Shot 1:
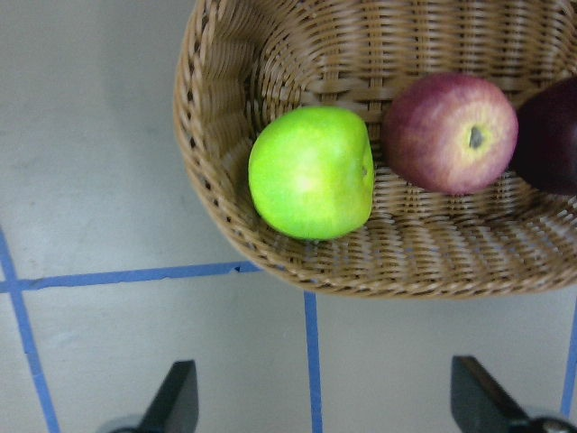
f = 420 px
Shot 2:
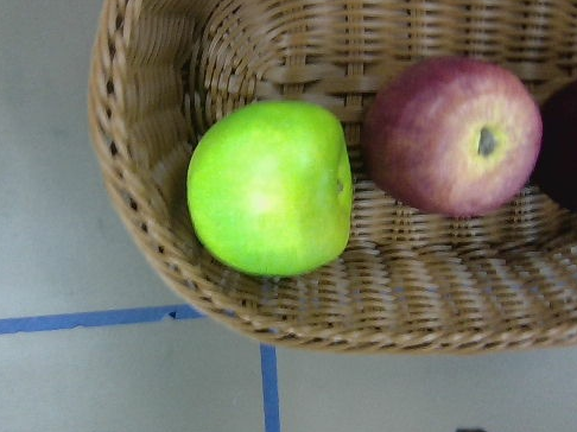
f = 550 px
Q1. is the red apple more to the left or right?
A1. Right.

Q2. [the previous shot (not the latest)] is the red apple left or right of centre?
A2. Right.

